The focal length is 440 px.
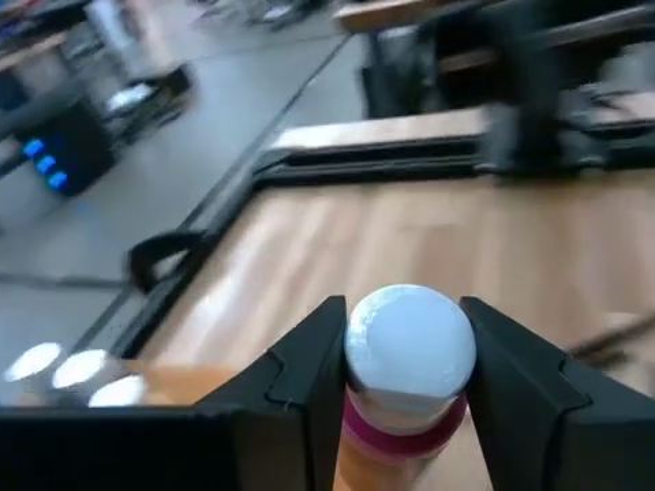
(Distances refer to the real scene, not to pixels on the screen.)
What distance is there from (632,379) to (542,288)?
101 mm

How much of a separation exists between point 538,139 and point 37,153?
3.168 meters

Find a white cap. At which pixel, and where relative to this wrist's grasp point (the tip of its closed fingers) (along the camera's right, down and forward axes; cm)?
(411, 340), offset (-0.3, -0.1, -2.2)

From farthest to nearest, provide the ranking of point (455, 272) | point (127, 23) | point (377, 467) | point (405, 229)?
point (127, 23)
point (405, 229)
point (455, 272)
point (377, 467)

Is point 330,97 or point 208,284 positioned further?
point 330,97

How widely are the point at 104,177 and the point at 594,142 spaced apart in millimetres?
3324

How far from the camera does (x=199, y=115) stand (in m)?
3.640

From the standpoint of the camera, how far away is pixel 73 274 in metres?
2.297

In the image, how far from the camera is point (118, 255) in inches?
91.09

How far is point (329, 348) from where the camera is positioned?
80mm

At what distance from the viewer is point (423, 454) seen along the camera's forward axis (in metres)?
0.099

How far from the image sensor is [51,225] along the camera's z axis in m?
2.820

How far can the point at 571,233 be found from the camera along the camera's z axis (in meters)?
0.400

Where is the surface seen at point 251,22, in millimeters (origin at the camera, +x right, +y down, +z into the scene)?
(-825, -2468, 4972)

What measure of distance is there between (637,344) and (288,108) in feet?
10.231

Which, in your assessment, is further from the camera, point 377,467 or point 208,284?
point 208,284

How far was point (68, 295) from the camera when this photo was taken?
215.9 cm

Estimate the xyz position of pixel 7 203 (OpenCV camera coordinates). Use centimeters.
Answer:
(-222.6, -29.0, 326.4)
